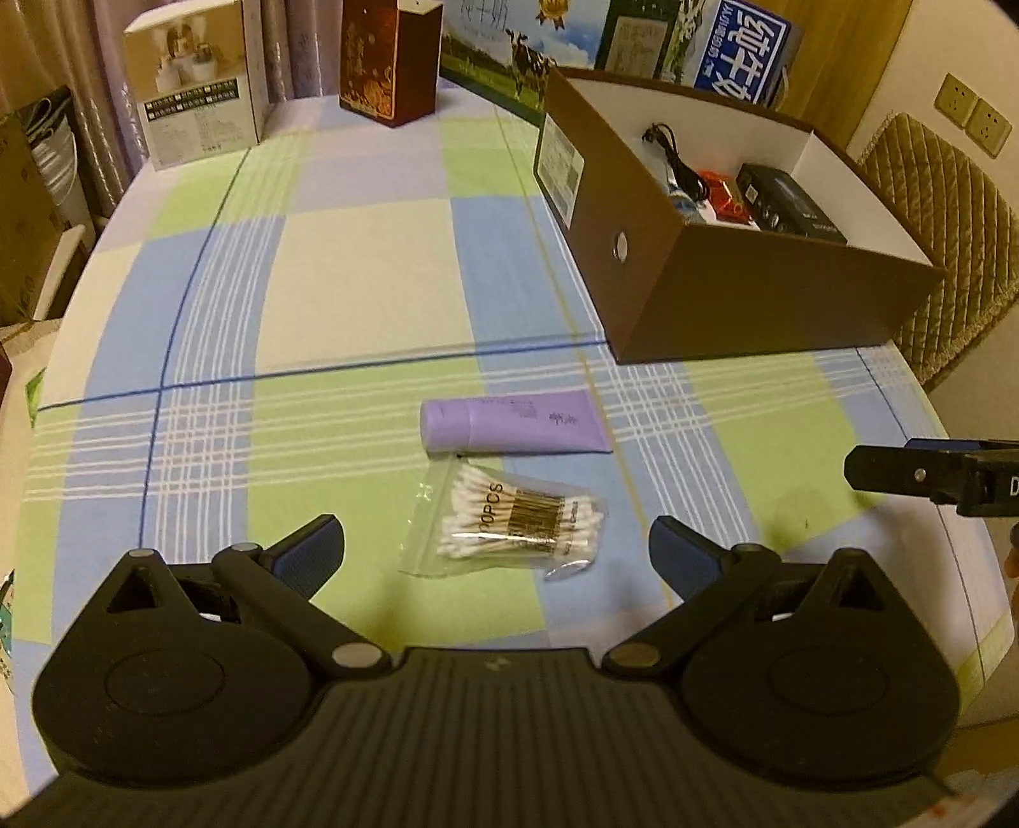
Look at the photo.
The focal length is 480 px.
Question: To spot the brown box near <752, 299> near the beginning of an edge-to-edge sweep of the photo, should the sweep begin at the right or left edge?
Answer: right

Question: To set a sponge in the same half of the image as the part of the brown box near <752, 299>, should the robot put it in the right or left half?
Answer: right

